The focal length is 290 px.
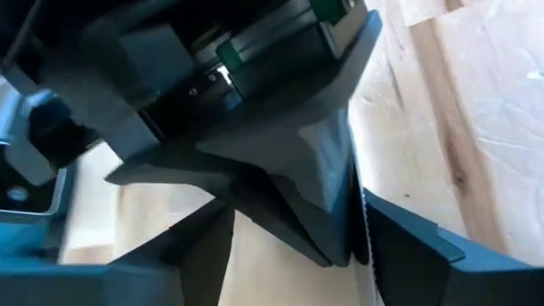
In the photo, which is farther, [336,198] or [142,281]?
[336,198]

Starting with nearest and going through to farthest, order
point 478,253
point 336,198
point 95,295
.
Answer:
point 95,295 < point 478,253 < point 336,198

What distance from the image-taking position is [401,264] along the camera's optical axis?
2.96 inches

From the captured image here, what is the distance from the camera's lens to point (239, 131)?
0.067 m

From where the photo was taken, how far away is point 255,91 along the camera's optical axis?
2.74 inches

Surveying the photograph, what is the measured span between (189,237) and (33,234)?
0.491 feet

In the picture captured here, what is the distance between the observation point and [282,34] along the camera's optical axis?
6.4 cm

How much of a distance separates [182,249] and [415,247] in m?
0.055

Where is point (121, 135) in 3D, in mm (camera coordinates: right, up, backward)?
(-41, 5, -78)

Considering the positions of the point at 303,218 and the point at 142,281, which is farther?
the point at 303,218

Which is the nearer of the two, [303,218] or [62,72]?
[62,72]

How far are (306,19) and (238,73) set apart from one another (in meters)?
0.019

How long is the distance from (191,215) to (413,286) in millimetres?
61

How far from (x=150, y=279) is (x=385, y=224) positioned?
0.211 feet

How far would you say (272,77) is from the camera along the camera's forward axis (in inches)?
2.67

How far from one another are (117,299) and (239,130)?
41 millimetres

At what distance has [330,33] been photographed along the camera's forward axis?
6.1cm

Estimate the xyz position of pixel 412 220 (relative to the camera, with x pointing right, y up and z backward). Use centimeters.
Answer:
(3.8, -1.8, -7.8)

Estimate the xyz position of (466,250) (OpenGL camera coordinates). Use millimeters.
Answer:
(43, -21, -63)

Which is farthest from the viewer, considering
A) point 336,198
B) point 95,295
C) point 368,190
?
point 368,190

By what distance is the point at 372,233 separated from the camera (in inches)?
3.56

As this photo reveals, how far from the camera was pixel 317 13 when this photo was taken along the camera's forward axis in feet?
0.203

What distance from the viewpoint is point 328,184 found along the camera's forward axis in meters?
0.079
